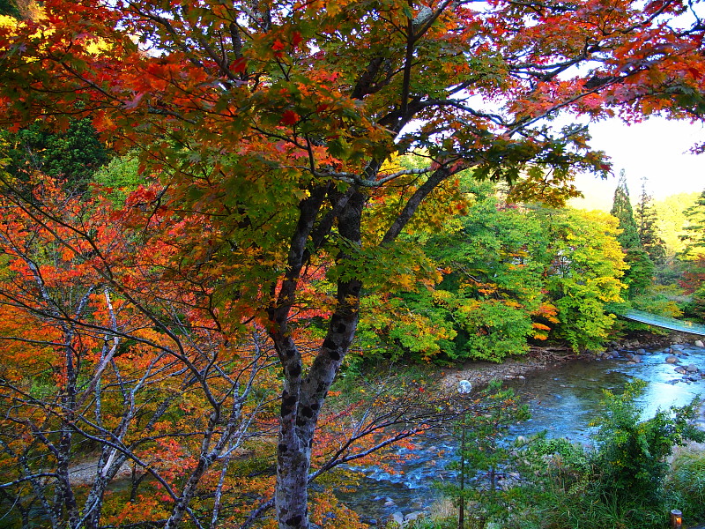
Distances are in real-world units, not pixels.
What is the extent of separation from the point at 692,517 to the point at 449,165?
6.58m

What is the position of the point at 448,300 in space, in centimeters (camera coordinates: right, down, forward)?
(368, 137, 1560)

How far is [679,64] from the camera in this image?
217cm

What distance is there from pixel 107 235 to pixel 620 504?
27.8ft

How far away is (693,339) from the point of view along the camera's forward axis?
77.4ft

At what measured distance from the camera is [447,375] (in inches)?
688

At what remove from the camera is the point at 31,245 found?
5074mm

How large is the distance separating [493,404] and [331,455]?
2.75 metres

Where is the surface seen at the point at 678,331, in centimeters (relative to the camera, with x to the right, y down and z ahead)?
(1799, 368, 2242)

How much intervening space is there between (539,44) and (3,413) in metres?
7.87

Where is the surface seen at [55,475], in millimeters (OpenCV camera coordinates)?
(-3100, 2200, 4230)

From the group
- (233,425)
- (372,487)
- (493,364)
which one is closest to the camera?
(233,425)

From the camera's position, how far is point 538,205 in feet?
60.4

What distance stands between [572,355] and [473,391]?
8.70 metres

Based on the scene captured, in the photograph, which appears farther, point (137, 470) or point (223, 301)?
point (137, 470)

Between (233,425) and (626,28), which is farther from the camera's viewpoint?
(233,425)

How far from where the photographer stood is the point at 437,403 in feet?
16.7

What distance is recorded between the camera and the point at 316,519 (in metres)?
5.92

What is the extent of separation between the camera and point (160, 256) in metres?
5.18

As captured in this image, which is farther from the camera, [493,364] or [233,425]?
[493,364]

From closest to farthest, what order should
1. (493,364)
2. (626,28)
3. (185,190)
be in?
(185,190) → (626,28) → (493,364)

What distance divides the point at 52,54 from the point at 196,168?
90 centimetres

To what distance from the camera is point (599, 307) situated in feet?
63.9
